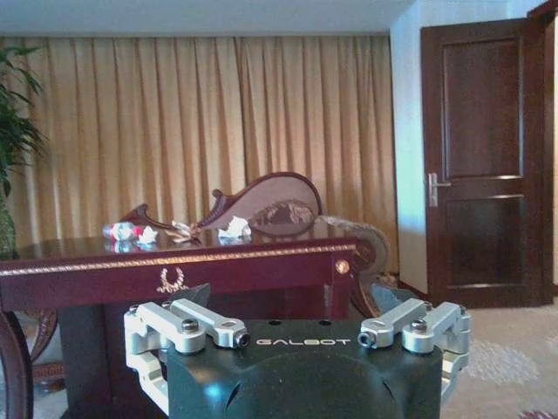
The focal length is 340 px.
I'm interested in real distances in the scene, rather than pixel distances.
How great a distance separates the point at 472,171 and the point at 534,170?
0.411 meters

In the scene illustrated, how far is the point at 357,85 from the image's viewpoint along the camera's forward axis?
3.289m

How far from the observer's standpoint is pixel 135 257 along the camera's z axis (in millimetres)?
1028

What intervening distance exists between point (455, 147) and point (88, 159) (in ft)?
9.785

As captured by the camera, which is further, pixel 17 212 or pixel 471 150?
pixel 17 212

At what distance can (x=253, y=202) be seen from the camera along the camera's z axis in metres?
2.620

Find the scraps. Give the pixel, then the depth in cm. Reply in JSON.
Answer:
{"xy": [234, 229], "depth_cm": 119.1}

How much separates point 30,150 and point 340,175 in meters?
2.757

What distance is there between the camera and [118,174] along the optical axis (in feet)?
9.948

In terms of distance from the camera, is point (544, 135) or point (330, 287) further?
point (544, 135)

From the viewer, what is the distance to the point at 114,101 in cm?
299.0

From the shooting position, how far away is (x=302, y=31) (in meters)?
3.012

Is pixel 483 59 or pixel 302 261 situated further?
pixel 483 59

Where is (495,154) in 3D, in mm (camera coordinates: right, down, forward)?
(1540, -405, 2364)

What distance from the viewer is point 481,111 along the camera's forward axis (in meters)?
2.351

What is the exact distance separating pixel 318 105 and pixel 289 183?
103.8 centimetres

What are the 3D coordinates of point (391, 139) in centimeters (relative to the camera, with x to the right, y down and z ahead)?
(115.0, -71.8, 335.9)

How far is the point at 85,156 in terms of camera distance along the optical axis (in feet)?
9.805
